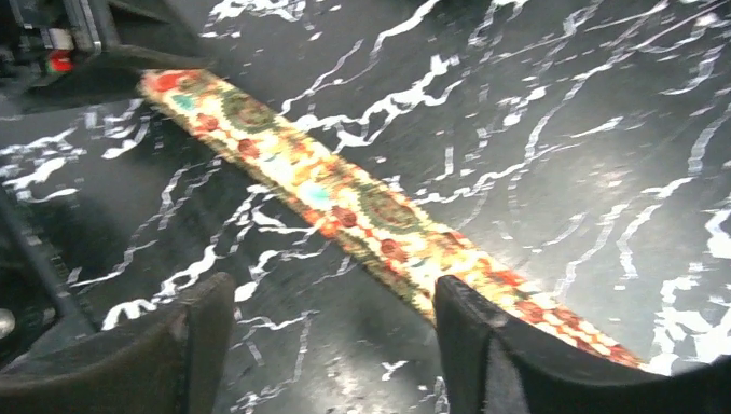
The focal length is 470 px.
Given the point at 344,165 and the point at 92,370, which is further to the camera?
the point at 344,165

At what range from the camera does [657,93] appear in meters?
0.28

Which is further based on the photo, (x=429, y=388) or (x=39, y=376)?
(x=429, y=388)

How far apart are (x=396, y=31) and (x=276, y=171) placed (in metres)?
0.12

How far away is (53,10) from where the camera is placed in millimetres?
214

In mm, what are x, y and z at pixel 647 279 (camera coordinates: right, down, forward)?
(155, 40, 256)

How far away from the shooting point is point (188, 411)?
10.3 cm

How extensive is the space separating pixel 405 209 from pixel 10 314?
27.2 cm

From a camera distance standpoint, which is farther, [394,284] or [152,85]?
[152,85]

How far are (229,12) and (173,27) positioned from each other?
8.5 centimetres

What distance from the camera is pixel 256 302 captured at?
0.932ft

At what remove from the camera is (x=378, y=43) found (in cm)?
30.9

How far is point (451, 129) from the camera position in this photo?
290mm

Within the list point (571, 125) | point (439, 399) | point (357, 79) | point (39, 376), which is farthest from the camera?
point (357, 79)

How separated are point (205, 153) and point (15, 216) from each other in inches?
5.75

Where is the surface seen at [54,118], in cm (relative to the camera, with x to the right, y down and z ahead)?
(-22.5, -6.4, 33.4)

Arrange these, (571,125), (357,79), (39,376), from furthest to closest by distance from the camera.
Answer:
(357,79) → (571,125) → (39,376)

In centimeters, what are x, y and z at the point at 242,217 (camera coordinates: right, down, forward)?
(-7.9, 0.7, 29.7)

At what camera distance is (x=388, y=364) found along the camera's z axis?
0.871 feet

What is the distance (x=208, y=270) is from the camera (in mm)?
293

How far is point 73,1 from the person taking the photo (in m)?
0.20

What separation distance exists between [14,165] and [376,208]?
0.27 m

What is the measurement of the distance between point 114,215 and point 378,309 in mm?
189
